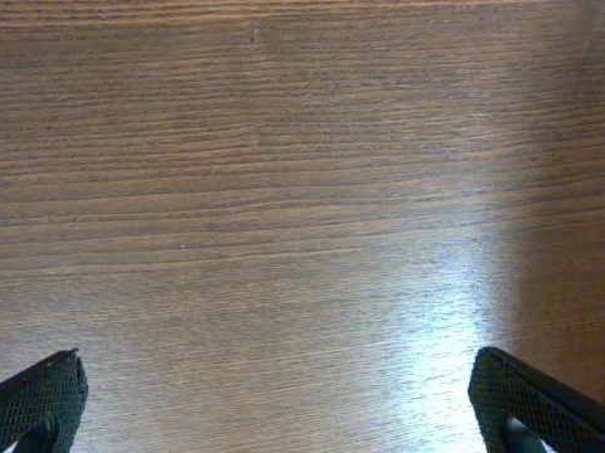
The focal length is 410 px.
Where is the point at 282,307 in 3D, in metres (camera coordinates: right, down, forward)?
(-0.010, 0.039, 0.199)

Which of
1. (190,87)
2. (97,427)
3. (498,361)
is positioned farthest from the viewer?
(97,427)

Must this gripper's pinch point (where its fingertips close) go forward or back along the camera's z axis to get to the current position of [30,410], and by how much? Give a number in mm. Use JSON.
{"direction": "back", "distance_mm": 22}

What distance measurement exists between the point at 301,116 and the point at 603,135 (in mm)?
148

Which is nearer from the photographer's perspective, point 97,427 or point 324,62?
point 324,62

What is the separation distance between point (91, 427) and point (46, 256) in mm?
91

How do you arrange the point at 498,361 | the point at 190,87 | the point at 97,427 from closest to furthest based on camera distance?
1. the point at 498,361
2. the point at 190,87
3. the point at 97,427

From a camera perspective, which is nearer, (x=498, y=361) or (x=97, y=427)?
(x=498, y=361)

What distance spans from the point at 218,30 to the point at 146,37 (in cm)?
2.9

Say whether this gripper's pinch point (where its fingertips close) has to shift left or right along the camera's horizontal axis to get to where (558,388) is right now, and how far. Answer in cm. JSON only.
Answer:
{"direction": "right", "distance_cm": 5.1}

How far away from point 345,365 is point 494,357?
0.132 m

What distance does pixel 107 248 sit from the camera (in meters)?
0.178

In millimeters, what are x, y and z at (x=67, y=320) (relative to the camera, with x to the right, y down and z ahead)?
(-109, 43, 183)

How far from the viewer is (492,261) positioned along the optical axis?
211mm

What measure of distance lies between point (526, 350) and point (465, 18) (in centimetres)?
17.3

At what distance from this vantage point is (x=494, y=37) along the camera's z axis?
184 mm

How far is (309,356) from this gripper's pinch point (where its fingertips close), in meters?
0.118

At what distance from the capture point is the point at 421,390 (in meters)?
0.224

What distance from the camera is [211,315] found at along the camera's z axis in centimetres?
19.4

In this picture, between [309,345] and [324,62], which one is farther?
[309,345]

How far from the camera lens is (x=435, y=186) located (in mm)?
197

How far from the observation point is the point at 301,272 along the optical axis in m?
0.196

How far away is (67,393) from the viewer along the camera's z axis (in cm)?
8.6

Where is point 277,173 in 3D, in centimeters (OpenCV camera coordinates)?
(-1.1, -2.4, 18.3)

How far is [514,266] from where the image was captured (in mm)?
214

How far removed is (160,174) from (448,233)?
0.453ft

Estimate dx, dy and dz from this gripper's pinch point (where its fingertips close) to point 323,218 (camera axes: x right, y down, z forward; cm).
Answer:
(1.5, -3.8, 9.6)
